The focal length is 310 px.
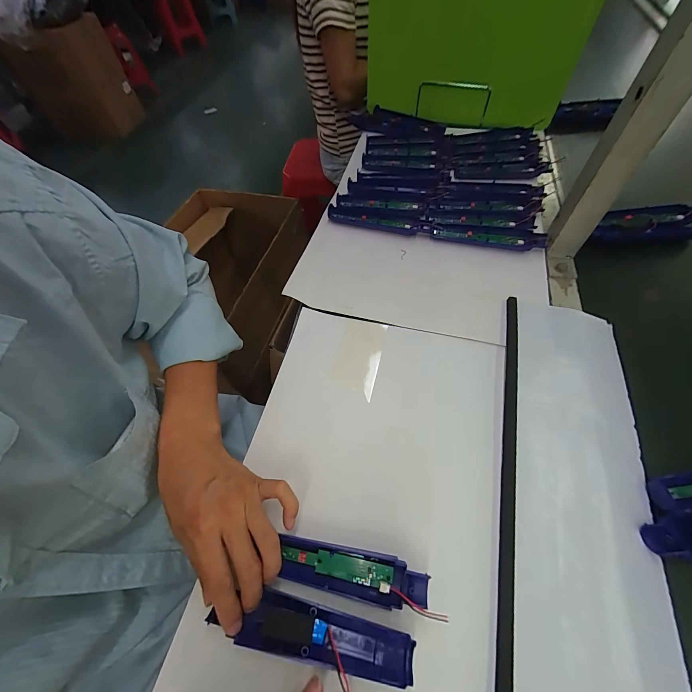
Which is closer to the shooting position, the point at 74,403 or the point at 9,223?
the point at 9,223

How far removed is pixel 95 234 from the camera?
23.9 centimetres

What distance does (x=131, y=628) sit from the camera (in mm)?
300

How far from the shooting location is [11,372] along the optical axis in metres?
0.20

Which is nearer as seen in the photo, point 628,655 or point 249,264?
point 628,655

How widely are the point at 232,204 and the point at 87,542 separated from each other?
1.02 m

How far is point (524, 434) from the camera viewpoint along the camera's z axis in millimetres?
334

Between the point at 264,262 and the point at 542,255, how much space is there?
26.84 inches

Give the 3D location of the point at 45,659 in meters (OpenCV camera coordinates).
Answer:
(-0.219, 0.228, 0.224)

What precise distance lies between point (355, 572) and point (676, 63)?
1.828 feet

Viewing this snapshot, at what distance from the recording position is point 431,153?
0.64 m

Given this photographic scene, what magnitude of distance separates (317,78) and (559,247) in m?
0.84

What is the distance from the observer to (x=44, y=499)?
0.703 ft

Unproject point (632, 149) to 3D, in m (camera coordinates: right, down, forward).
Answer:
(0.326, -0.223, 0.350)

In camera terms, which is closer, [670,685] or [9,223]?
[9,223]

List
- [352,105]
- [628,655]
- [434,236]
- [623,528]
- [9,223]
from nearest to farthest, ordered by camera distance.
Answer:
[9,223]
[628,655]
[623,528]
[434,236]
[352,105]

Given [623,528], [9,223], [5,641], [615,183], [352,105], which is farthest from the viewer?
[352,105]

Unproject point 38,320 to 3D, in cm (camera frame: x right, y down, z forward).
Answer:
(-20.8, -1.7, 20.9)

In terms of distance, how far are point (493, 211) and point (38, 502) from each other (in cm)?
65.6

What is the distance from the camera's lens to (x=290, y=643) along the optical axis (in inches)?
9.77

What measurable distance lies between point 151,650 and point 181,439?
10.88 inches

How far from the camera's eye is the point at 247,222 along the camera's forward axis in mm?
1105

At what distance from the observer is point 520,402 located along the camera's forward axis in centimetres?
35.4
